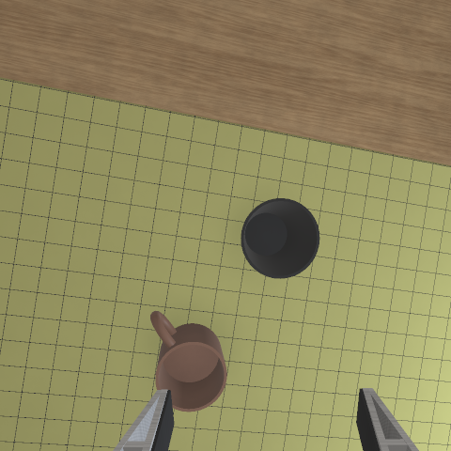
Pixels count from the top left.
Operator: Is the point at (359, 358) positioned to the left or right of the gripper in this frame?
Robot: right
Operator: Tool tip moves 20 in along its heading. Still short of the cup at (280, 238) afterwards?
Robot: No
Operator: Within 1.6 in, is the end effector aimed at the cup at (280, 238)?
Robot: No
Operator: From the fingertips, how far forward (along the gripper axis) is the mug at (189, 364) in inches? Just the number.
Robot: 11.8
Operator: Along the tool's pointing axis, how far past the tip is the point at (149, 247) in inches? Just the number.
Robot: 13.6
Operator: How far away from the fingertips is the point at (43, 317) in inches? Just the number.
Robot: 16.6
